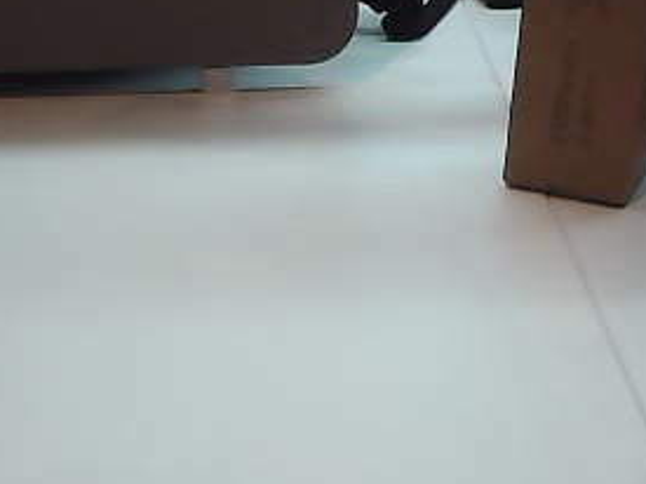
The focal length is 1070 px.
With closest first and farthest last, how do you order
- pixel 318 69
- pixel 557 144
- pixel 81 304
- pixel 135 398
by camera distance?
pixel 135 398 → pixel 81 304 → pixel 557 144 → pixel 318 69

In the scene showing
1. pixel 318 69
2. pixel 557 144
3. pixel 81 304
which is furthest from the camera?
pixel 318 69

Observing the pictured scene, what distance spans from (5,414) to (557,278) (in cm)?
26.5

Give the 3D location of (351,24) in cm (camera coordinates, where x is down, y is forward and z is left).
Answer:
(-15.1, 75.3, -1.9)

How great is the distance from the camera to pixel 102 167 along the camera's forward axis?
0.662 m

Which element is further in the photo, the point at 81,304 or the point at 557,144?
the point at 557,144

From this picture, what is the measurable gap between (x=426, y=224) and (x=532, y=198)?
0.227 feet

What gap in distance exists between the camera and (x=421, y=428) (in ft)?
1.338

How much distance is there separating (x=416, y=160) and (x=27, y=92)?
1.060ft

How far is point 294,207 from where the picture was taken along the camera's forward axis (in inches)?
23.64

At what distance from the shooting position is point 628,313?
19.22 inches

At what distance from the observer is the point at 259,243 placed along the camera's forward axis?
55.9 centimetres

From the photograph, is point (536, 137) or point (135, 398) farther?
point (536, 137)

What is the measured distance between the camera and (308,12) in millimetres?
742

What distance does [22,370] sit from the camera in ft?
1.464

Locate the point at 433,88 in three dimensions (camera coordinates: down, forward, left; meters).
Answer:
(-0.113, 0.796, -0.081)

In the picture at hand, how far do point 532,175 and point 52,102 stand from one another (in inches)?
14.46

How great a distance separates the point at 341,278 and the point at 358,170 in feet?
0.472

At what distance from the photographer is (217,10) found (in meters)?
0.738

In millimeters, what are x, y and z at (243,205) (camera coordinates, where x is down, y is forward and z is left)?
(-21, 605, 45)

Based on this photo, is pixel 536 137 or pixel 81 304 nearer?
pixel 81 304

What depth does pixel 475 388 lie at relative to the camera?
0.434 meters

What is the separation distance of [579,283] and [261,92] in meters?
0.349
